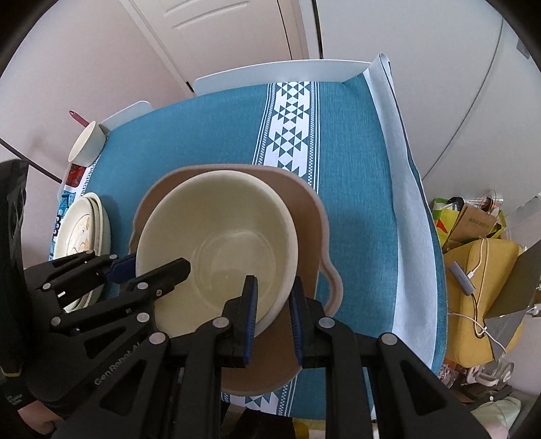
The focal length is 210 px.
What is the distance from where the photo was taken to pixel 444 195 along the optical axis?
0.549 metres

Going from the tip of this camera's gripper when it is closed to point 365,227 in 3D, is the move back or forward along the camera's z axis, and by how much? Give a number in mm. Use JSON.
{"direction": "forward", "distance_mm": 34}

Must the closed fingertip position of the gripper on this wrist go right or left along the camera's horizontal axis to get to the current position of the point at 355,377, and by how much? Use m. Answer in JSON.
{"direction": "right", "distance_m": 0.025}

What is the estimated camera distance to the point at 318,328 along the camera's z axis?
0.072m

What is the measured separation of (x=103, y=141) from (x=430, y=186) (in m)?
0.956

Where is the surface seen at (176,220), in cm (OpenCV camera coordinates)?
(-6.6, -0.7, 13.6)

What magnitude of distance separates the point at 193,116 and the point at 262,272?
25.3 cm

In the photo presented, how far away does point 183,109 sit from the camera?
0.271 meters

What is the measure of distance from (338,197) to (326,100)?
0.134m

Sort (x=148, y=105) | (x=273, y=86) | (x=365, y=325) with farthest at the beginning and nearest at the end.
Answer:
(x=148, y=105)
(x=273, y=86)
(x=365, y=325)

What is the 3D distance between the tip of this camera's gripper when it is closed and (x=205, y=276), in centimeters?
5.4

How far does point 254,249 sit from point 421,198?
0.125 metres

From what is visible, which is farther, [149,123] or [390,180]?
[149,123]

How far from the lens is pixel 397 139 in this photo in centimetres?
13.8

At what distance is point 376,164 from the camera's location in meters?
0.175

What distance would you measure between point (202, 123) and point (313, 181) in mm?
177

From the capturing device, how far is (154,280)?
11.3 centimetres

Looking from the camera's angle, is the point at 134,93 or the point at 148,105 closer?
the point at 148,105

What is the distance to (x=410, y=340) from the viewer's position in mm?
116

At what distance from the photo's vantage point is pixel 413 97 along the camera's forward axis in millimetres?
299

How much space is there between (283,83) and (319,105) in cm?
7.1

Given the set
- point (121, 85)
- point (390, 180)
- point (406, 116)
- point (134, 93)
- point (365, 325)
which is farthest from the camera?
point (134, 93)

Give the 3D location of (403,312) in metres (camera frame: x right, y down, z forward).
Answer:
(0.107, 0.067, 0.131)

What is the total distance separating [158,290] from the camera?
110mm

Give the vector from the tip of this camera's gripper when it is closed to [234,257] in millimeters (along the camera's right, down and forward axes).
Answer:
(-27, -15, 22)

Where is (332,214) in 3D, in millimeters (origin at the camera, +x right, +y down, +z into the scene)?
(54, -13, 173)
